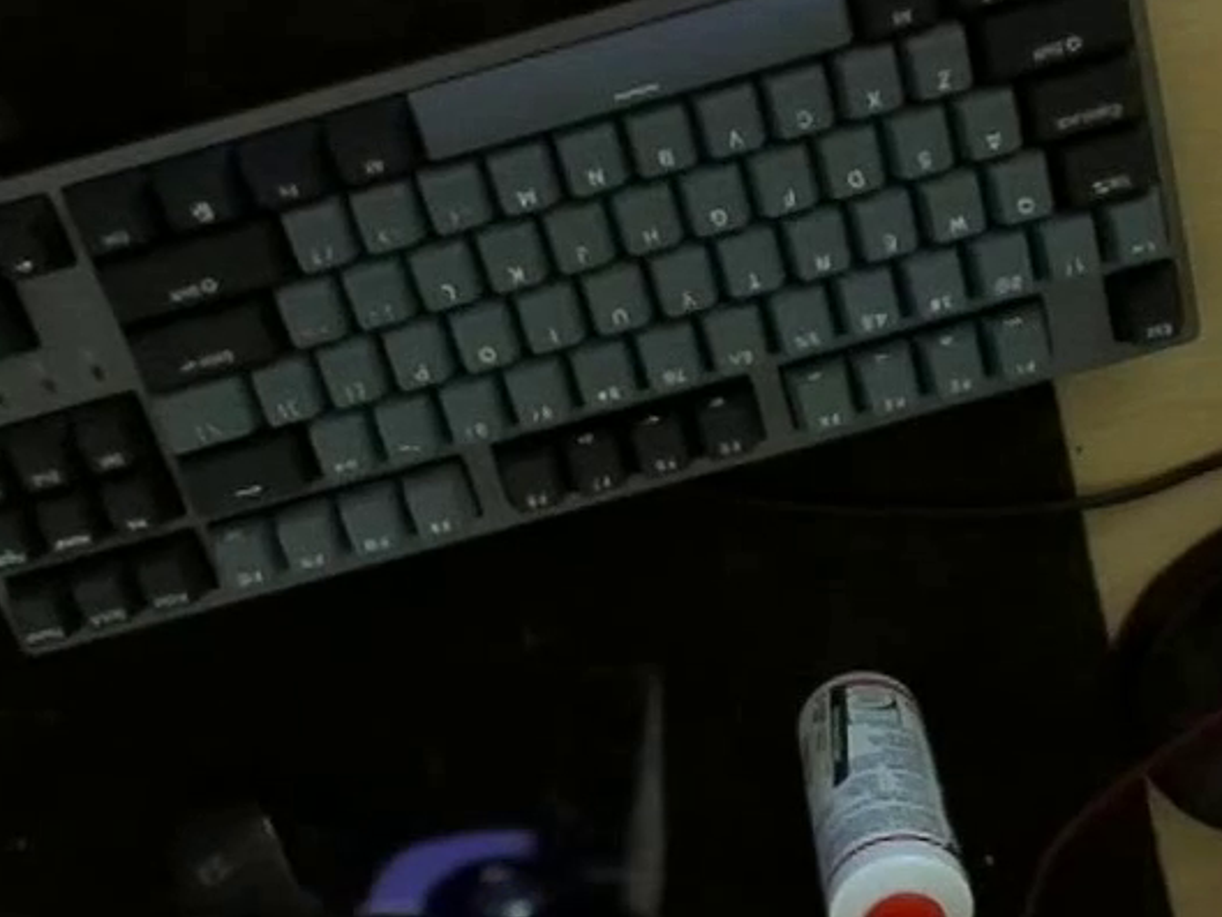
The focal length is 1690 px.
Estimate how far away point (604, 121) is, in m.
0.45
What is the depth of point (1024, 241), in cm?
47.2
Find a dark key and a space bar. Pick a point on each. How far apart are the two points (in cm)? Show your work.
Dark key: at (255, 472), depth ≈ 48.4 cm
Space bar: at (770, 28), depth ≈ 44.7 cm
Gap across the image ≈ 18.8 cm
Depth gap = 48.4 - 44.7 = 3.7 cm
Distance = sqrt(gap across the image^2 + depth gap^2) = sqrt(18.8^2 + 3.7^2) = 19.2 cm
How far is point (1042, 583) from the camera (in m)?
0.56
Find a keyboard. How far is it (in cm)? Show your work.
Position in the image: (717, 225)
Opposite edges: (467, 48), (596, 502)
Span in the image = sqrt((596 - 467)^2 + (502 - 48)^2) = 472 px
Real span ≈ 12.9 cm
Distance from the camera = focal length * real span / span in the image = 1690 * 12.9 / 472 = 46.2 cm
